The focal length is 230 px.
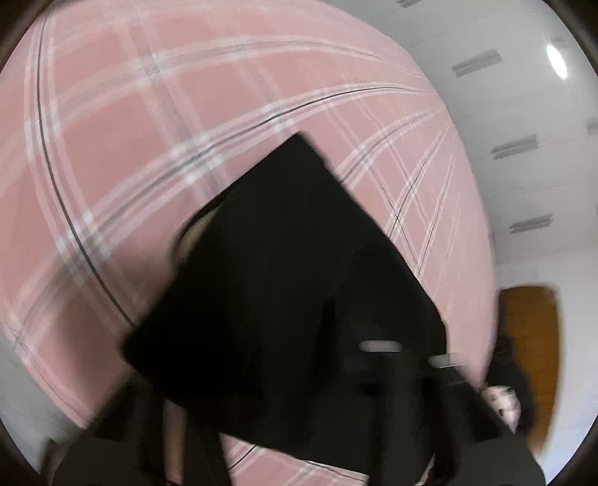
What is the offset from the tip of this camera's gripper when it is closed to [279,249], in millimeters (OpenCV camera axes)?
(-11, -32, 14)

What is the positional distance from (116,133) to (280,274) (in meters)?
0.136

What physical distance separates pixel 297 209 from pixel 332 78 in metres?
0.199

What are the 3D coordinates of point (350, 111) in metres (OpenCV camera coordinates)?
(0.063, -0.158, 0.236)

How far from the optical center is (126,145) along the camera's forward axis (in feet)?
0.314

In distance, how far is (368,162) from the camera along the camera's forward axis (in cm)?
23.3

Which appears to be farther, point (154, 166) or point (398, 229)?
point (398, 229)

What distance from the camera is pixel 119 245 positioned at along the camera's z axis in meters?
0.092

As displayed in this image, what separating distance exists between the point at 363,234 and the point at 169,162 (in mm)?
160

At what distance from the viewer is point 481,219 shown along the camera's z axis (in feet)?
2.606

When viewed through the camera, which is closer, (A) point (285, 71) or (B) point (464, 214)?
(A) point (285, 71)

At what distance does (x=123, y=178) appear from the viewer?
0.095 meters

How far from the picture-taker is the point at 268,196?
0.488 ft

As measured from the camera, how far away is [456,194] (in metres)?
0.497

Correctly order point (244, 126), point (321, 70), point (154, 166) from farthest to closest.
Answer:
point (321, 70)
point (244, 126)
point (154, 166)

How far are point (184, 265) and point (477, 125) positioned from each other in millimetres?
2166

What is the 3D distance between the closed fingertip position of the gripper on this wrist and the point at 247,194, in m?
0.073

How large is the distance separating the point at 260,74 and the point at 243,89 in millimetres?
33

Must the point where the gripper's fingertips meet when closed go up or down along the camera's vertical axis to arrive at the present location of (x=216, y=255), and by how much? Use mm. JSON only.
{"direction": "up", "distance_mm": 29}

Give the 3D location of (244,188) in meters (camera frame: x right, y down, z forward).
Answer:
(-0.033, -0.034, 0.139)

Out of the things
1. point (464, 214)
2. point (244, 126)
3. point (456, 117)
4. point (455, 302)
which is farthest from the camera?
point (456, 117)

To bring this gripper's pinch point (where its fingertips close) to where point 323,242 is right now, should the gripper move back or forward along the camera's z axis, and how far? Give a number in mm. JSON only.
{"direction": "forward", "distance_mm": 37}

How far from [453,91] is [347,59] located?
70.48 inches

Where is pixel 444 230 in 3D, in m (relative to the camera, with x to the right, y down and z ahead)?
(0.273, -0.025, 0.365)

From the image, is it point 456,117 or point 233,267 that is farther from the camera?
point 456,117

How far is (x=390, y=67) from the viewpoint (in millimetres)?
420

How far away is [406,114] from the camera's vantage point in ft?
1.210
